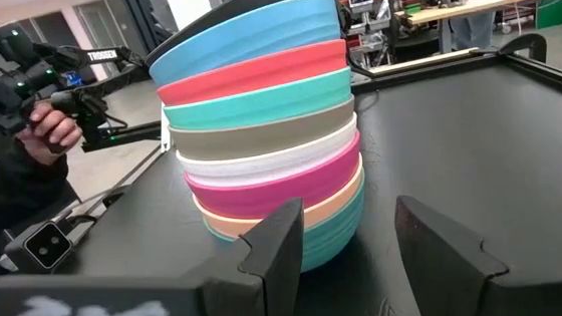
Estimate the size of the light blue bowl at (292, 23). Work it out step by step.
True size ≈ 11.9 cm
Opposite edges: (154, 62), (336, 12)
Size in the image = √((336 - 154)² + (62 - 12)²) = 189 px
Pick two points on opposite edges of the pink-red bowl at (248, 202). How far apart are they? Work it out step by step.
True size ≈ 12.0 cm
Opposite edges: (200, 202), (358, 163)
Size in the image = √((358 - 200)² + (202 - 163)²) = 163 px
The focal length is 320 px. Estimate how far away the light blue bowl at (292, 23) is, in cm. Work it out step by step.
Depth = focal length × true size / size in the image = 320 × 11.9 / 189 = 20.1 cm
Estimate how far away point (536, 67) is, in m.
0.568
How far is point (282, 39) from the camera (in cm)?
18.8
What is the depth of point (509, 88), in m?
0.552
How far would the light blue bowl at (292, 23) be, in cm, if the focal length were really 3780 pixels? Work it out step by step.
Depth = focal length × true size / size in the image = 3780 × 11.9 / 189 = 238.0 cm
